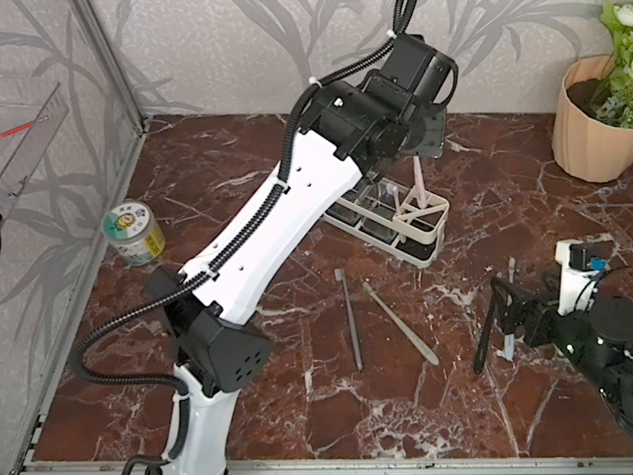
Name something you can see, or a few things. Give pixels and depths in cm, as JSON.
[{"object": "beige ribbed flower pot", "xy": [586, 146], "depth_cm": 102.5}, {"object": "dark grey toothbrush", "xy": [339, 276], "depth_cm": 98.0}, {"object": "small green tin can", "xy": [130, 228], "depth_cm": 95.4}, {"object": "beige toothbrush", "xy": [424, 348], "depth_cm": 89.1}]
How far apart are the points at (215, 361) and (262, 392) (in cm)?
42.9
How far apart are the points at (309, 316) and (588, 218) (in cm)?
55.5
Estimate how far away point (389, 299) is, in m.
0.956
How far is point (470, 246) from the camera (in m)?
1.027
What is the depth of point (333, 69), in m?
1.182
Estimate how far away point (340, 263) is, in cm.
100.6
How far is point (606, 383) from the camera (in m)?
0.629
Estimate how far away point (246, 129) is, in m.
1.219
